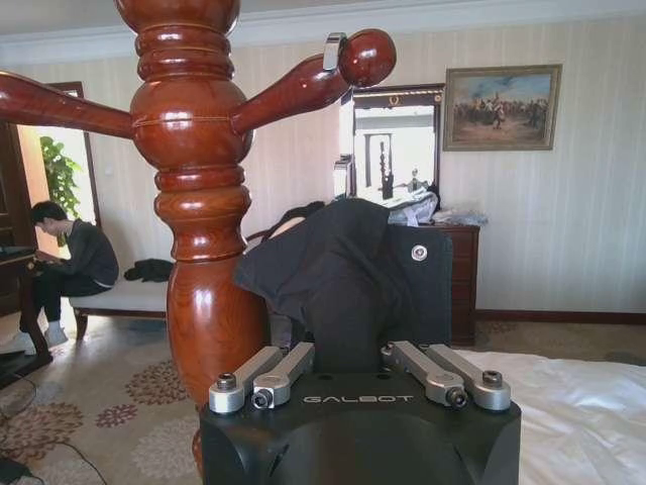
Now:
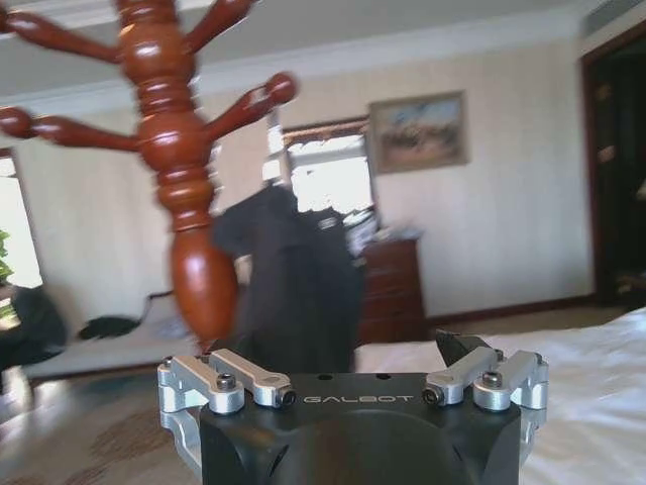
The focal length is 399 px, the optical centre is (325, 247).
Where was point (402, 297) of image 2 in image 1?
[451, 287]
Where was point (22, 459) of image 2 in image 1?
[66, 384]
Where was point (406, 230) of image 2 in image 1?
[468, 216]
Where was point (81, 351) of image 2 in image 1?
[126, 290]
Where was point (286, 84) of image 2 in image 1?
[376, 53]
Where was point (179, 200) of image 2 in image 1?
[188, 218]
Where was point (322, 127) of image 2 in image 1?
[391, 92]
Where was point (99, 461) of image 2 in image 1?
[130, 401]
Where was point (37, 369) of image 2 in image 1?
[86, 302]
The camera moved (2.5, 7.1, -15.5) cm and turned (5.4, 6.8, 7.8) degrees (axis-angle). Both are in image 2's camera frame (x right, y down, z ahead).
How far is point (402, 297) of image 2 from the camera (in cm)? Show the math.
Same point in image 1: (451, 287)
Lens distortion: small
Without the rotation = (451, 287) rotated by (-5.4, -6.8, -7.8) degrees = (409, 309)
Parallax in y = 309 - 297 = 12 px
Pixels from centre = 309 - 247 = 62 px
Depth = (focal length * move down - pixels from centre * move ahead) / parallax = (399 * 7.1 - 62 * (-15.5)) / 12 = (2832.9 - (-961)) / 12 = 3793.9 / 12 = 316.2 cm
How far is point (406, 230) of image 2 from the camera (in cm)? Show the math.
Same point in image 1: (468, 216)
Lens distortion: small
Without the rotation = (468, 216) rotated by (-5.4, -6.8, -7.8) degrees = (413, 239)
Parallax in y = 239 - 230 = 9 px, too small to triangulate
Depth by eye: about 305.8 cm
